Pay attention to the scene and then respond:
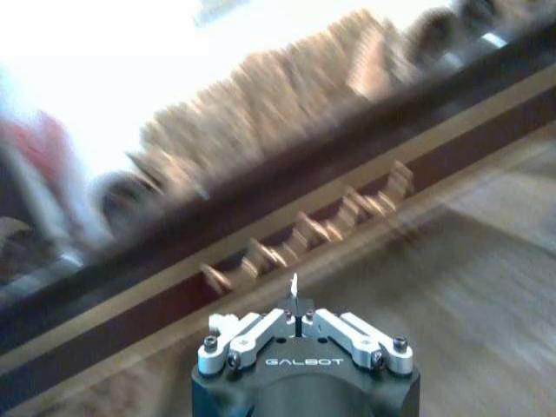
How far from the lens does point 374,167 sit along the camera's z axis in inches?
21.32

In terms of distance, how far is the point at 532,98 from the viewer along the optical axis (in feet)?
1.790

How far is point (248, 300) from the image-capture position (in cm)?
57.6
